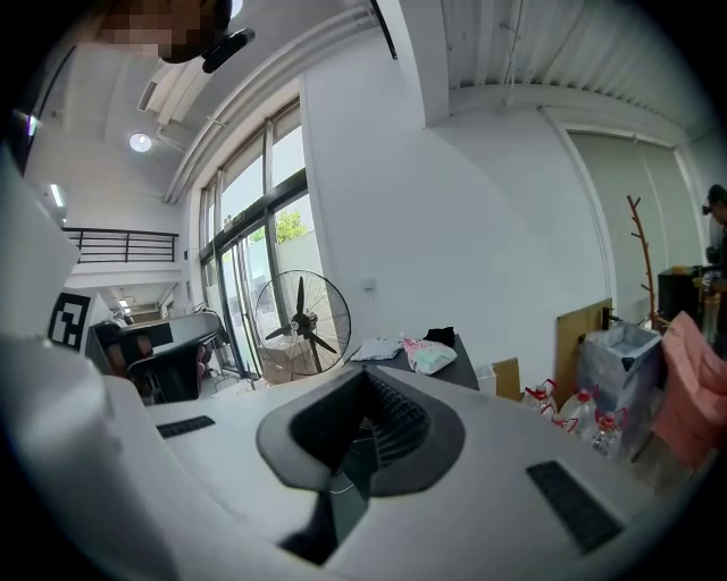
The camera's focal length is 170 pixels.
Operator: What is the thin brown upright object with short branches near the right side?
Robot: It looks like a wooden coat stand shaped like a small tree.
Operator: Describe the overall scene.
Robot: This is a fisheye view of a bright indoor space with white walls, a high ceiling and tall windows on the left. A large fan stands by the windows, and a dark surface with a bag and some fabric on it is in the middle. On the right are a lined bin, clear plastic bottles, a salmon-coloured covering and part of a person, while the gripper fills the foreground.
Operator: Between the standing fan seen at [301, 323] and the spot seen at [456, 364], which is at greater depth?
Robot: The standing fan
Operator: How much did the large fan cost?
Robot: The photo can't show that.
